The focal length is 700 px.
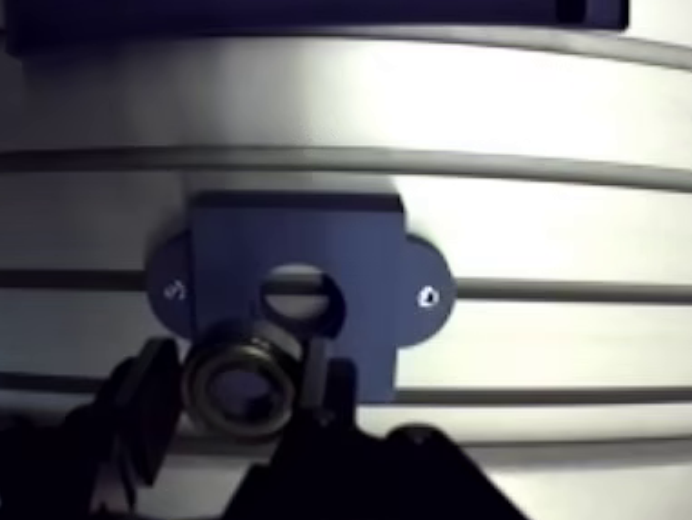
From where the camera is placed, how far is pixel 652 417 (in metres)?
0.297

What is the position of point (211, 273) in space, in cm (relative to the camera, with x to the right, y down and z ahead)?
(-4.8, 0.5, 24.4)

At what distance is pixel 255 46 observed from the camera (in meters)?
0.241

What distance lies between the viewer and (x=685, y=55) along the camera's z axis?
24.6 centimetres

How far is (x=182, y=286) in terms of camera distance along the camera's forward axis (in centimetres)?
26.2

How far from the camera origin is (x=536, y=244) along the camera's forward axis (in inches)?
10.52

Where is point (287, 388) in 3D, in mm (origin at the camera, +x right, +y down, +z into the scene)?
(-15, 33, 176)

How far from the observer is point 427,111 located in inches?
9.81

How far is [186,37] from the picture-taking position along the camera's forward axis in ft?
0.711

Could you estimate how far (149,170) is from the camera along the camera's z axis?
256 millimetres

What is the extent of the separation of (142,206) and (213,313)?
0.170 ft

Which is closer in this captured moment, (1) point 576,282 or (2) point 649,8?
(2) point 649,8

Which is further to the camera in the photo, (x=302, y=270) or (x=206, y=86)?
(x=302, y=270)

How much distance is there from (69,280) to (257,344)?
13.7 cm

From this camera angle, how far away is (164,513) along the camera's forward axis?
11.72 inches

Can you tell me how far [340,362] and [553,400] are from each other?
16.2 cm

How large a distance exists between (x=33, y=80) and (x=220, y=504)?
199 millimetres

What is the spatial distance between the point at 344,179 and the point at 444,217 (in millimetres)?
41

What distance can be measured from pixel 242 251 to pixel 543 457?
0.164 meters

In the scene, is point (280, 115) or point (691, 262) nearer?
point (280, 115)

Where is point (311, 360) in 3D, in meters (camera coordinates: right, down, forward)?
(-0.008, 0.024, 0.165)
